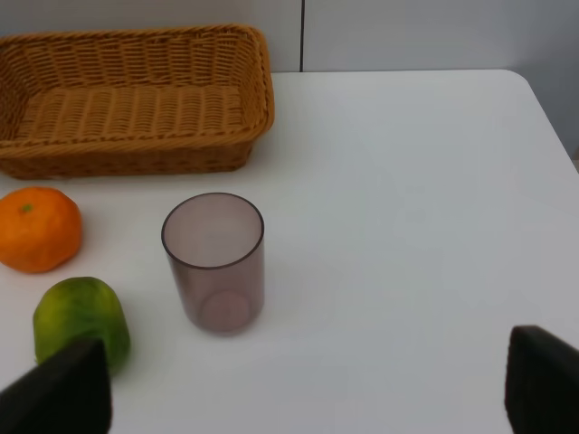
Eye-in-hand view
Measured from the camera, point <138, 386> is 396 mm away.
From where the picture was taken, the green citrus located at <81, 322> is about 367 mm away.
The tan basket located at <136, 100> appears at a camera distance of 645 mm.
